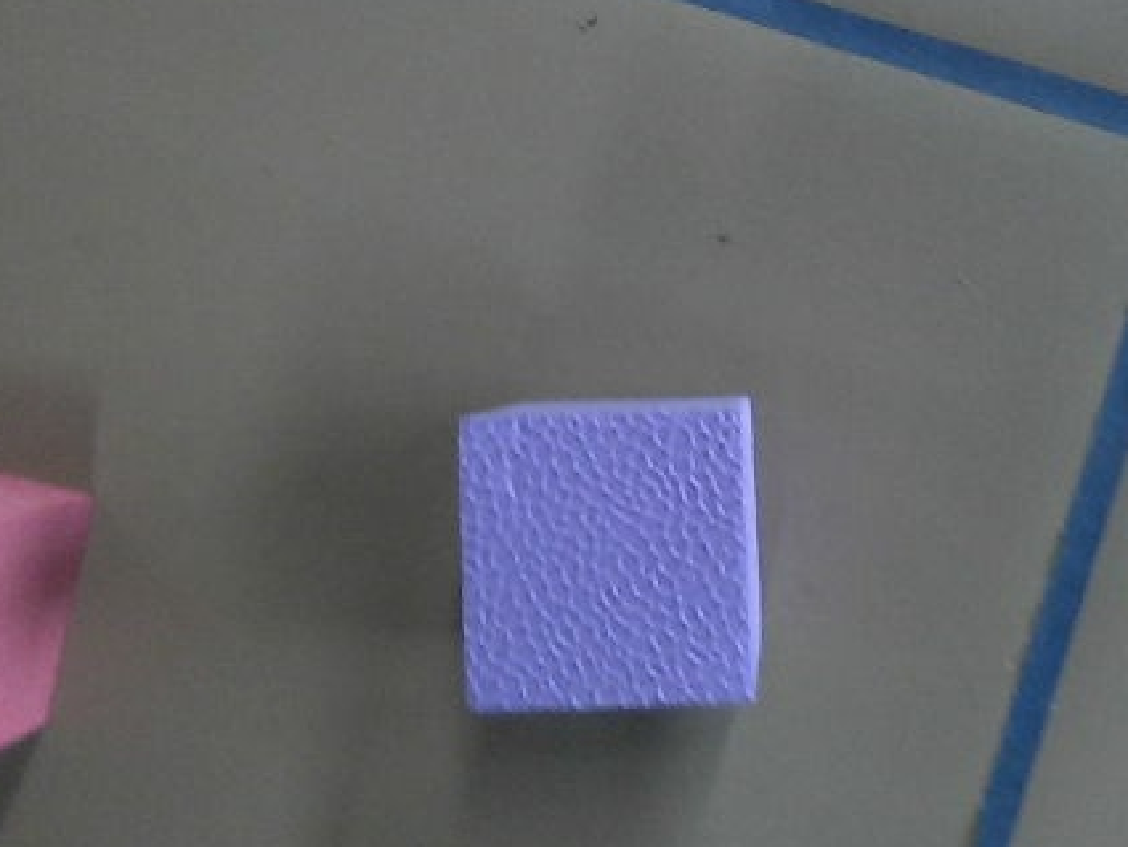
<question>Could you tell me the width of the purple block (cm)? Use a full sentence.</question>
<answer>A gripper closing on the purple block needs an opening of about 6.1 centimetres.</answer>
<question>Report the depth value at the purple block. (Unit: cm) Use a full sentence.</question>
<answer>Measured from the camera, the purple block is 25.5 centimetres away.</answer>
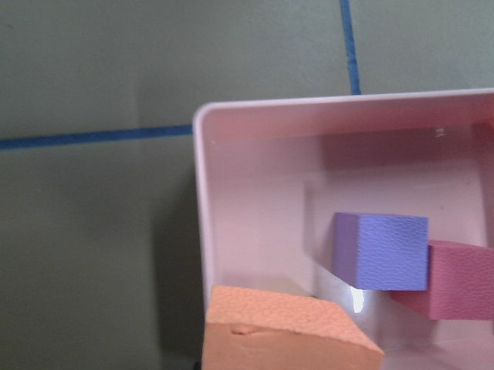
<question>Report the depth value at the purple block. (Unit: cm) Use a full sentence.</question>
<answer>Measured from the camera, the purple block is 29.8 centimetres away.</answer>
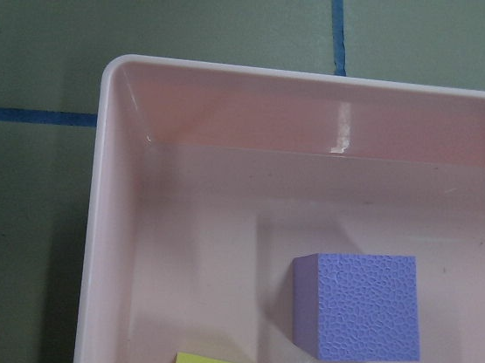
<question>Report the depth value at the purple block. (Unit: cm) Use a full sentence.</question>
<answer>Measured from the camera, the purple block is 23.8 centimetres away.</answer>
